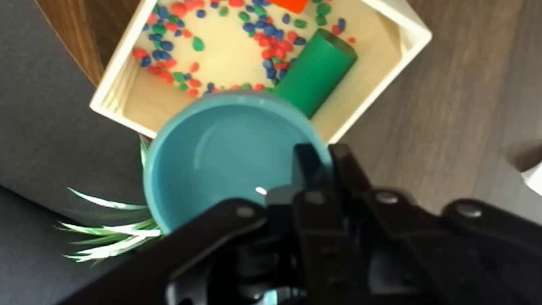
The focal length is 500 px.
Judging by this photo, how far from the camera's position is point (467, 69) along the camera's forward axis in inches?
13.45

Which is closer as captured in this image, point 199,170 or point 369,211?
point 369,211

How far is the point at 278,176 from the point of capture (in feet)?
0.64

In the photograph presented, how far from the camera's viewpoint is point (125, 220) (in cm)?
113.5

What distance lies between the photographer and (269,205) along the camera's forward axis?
0.442 feet

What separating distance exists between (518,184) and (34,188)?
115.7cm

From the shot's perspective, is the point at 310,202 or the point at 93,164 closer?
the point at 310,202

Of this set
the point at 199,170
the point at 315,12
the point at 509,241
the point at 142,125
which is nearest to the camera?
the point at 509,241

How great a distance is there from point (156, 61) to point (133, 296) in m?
0.25

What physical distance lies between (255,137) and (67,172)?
3.721 feet

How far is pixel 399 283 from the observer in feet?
0.35

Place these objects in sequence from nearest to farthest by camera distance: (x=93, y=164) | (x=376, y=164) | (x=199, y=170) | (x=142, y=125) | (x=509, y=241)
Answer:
1. (x=509, y=241)
2. (x=199, y=170)
3. (x=142, y=125)
4. (x=376, y=164)
5. (x=93, y=164)

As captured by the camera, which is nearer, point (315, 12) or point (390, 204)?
point (390, 204)

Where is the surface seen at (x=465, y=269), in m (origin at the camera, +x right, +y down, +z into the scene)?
(0.036, 0.022, 0.097)

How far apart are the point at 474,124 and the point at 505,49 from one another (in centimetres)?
6.0

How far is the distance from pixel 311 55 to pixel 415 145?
0.13 meters

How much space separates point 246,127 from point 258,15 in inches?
5.21

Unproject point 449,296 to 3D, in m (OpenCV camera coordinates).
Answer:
(0.030, 0.025, 0.089)

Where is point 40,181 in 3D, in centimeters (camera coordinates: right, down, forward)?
(-58.8, 7.5, 122.4)

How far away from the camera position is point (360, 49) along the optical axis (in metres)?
0.31

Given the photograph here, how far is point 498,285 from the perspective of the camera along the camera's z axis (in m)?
0.09

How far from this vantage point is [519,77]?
1.143ft

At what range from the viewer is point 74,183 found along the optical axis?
123.4 cm
